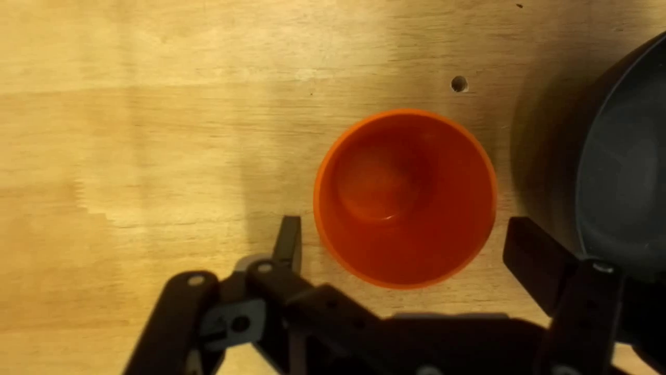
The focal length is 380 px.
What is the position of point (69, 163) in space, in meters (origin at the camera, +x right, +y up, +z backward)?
(-0.167, 0.016, -0.242)

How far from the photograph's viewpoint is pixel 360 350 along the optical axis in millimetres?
76

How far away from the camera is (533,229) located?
144 millimetres

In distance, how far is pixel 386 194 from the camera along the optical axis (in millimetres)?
234

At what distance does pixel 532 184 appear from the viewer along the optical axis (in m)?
0.244

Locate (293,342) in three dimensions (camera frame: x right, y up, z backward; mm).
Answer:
(-10, -39, -97)

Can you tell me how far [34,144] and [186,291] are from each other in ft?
0.695

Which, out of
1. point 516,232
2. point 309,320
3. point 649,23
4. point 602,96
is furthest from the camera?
point 649,23

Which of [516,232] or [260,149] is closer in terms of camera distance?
[516,232]

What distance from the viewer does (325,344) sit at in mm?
84

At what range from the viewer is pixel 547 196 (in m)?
0.213

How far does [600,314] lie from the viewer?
0.089 m

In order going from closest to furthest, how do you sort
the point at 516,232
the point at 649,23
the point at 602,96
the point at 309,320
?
1. the point at 309,320
2. the point at 516,232
3. the point at 602,96
4. the point at 649,23

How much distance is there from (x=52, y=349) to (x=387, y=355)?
0.928 ft

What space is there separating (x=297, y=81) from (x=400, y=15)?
0.242ft

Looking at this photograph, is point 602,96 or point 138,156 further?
point 138,156

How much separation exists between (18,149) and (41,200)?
1.36 inches

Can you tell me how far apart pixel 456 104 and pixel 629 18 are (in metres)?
0.116

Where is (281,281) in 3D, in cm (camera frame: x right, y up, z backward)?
(-1.5, -2.6, -10.8)

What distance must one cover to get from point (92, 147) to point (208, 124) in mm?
75

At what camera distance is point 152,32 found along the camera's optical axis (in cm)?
23.2

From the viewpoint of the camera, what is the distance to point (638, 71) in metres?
0.218

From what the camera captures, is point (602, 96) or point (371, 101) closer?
point (602, 96)
